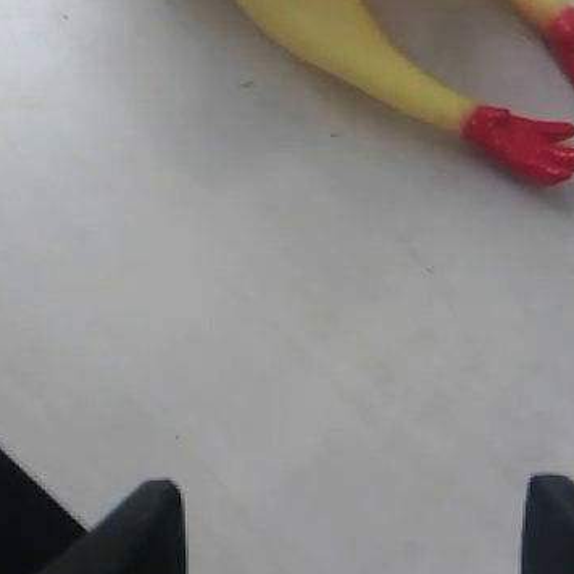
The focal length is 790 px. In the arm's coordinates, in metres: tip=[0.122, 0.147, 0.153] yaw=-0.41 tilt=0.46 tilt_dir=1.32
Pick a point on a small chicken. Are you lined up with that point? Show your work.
Small chicken: pixel (311, 10)
Where the gripper would land: (380, 457)
Offset right in the picture ≈ -0.026 m
Offset up in the picture ≈ 0.161 m
Picture right, in the arm's axes = (cos(yaw), sin(yaw)) = (cos(-0.41), sin(-0.41)) = (0.917, -0.399)
Picture up, in the arm's axes = (-sin(yaw), cos(yaw)) = (0.399, 0.917)
Move = offset right · picture right + offset up · picture up = -0.026 · (0.917, -0.399) + 0.161 · (0.399, 0.917) = (0.040, 0.158) m
Target = tip + move = (0.122, 0.147) + (0.040, 0.158) = (0.162, 0.305) m
Length of the move = √(0.040² + 0.158²) = 0.163 m
Lined up (within 0.02 m)? 0.163 ≥ 0.02, so no
